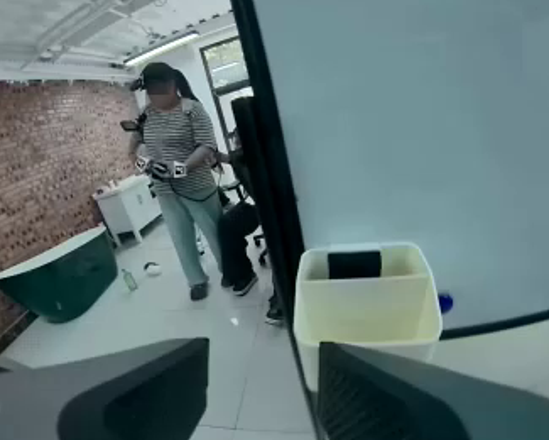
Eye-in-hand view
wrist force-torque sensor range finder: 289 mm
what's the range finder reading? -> it's reading 289 mm.
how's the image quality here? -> it's bright enough but a bit soft and low-res, with a wide-angle look.
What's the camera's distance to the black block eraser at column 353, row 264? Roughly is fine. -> Approx. 26 centimetres.
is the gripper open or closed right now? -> it's open, with a gap between the two jaws.
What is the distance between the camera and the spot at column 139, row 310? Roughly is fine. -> Approx. 178 centimetres.
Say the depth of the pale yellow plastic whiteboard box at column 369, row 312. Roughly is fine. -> Approx. 22 centimetres.
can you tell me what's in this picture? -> a gripper is in front of a whiteboard with a pale yellow box on it, and in the room behind there's a person in a striped top, someone else partly hidden, a brick wall and a green bathtub.
